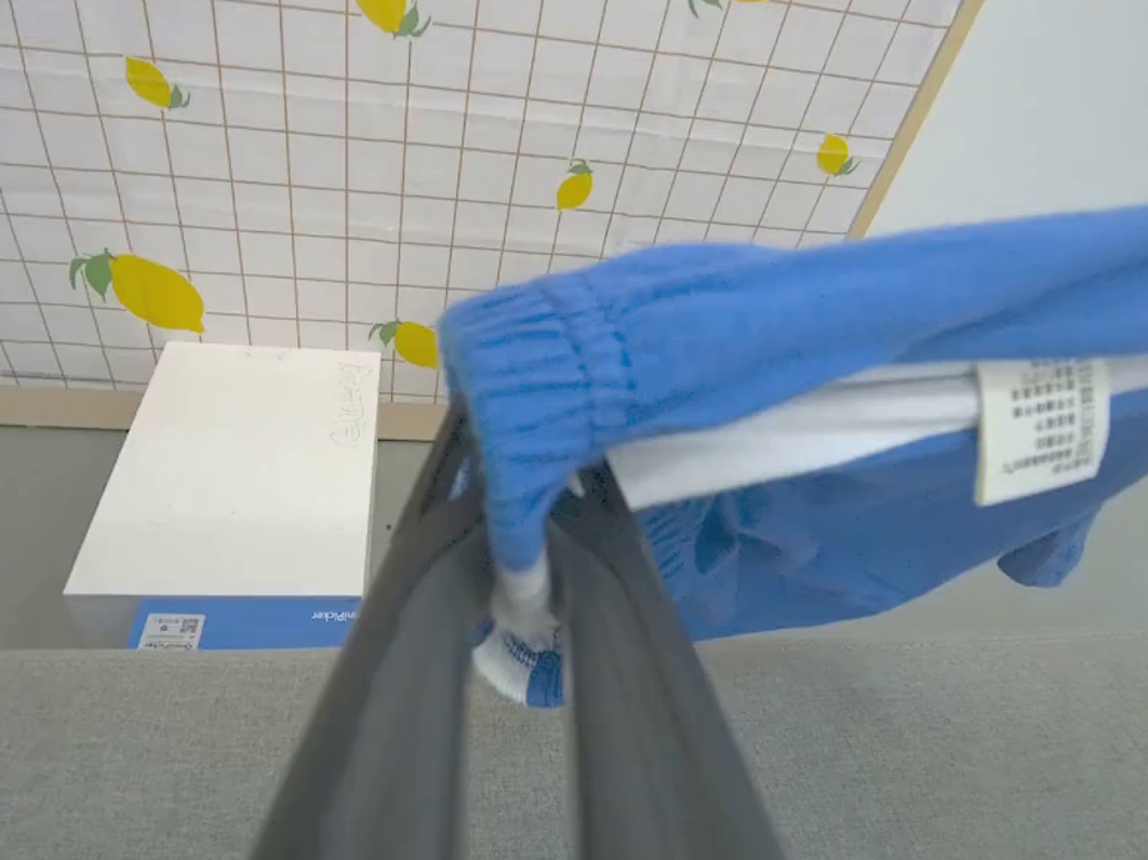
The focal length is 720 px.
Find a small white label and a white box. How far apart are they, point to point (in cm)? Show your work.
Small white label: at (172, 629), depth ≈ 52.1 cm
White box: at (225, 541), depth ≈ 57.1 cm
Difference across the image ≈ 5.7 cm
Depth difference = 57.1 − 52.1 = 5.0 cm
Straight-line distance = √(difference across the image² + depth difference²) = √(5.7² + 5.0²) = 7.6 cm
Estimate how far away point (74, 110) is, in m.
0.562
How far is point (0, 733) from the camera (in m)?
0.265
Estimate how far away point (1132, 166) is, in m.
0.864
